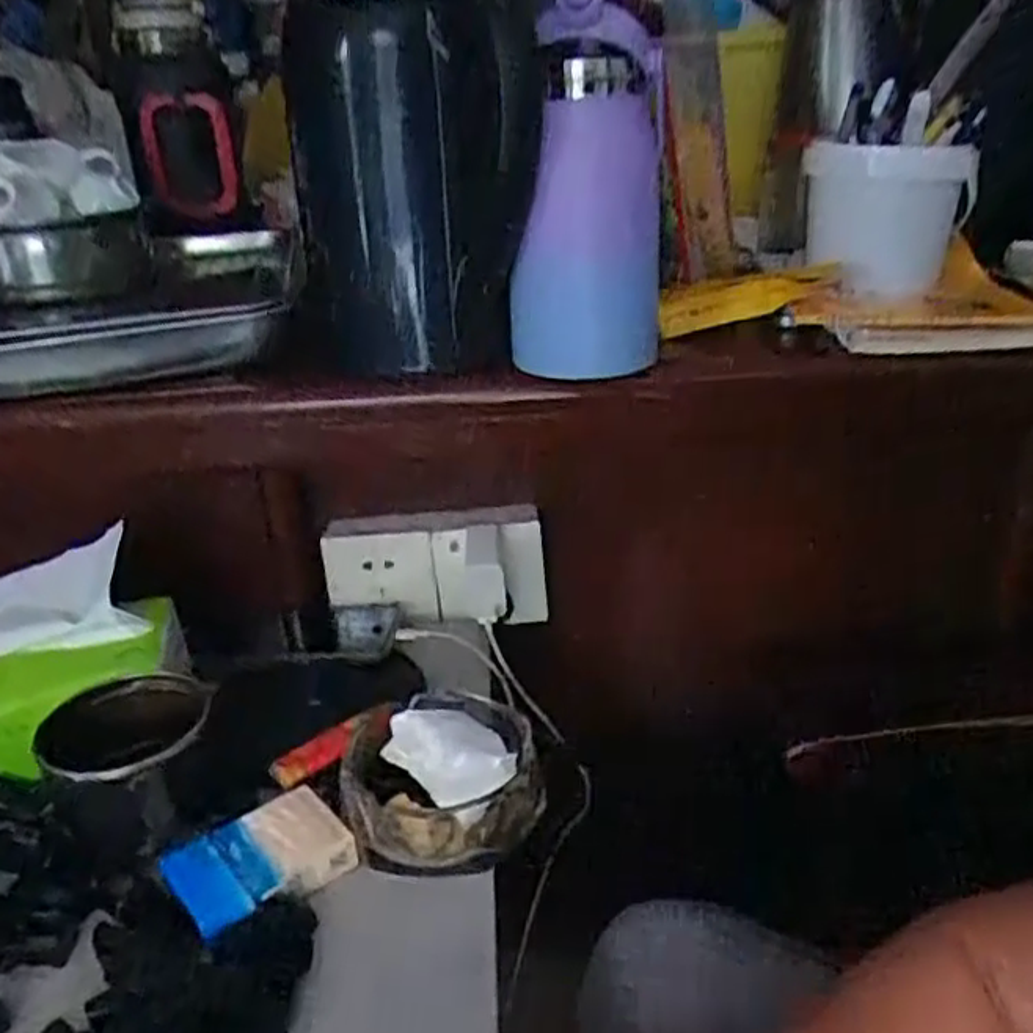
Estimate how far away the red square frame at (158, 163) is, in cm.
99.1
